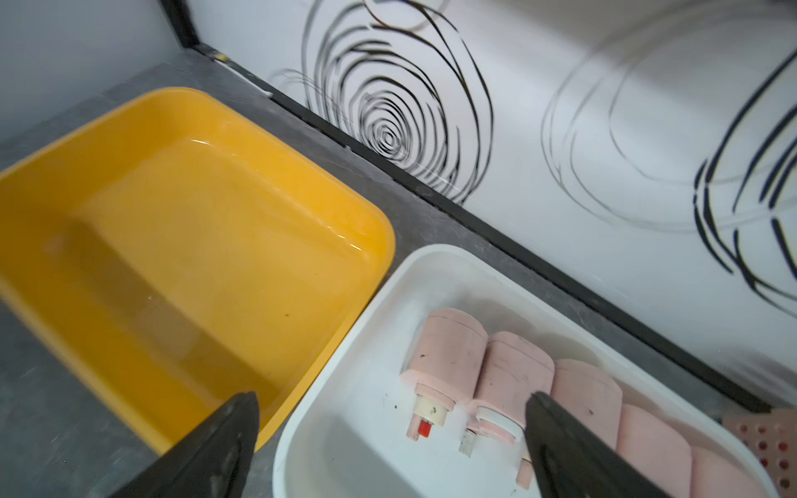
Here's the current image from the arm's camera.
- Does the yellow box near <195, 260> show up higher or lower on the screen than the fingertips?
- The yellow box near <195, 260> is higher in the image.
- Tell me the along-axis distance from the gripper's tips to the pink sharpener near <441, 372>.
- About 8.8 centimetres.
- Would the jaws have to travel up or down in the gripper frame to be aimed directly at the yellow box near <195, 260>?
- In the gripper frame, pointing straight at the yellow box near <195, 260> requires the gripper to move down.
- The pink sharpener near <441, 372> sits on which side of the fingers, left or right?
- Right, I think.
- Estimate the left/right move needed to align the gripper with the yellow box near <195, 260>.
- Maybe 22.5 centimetres to the left.
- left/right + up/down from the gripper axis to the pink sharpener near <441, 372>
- Move 3.8 centimetres to the right and 8.6 centimetres down.
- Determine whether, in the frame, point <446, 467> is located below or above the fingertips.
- In the frame, point <446, 467> is below the fingertips.
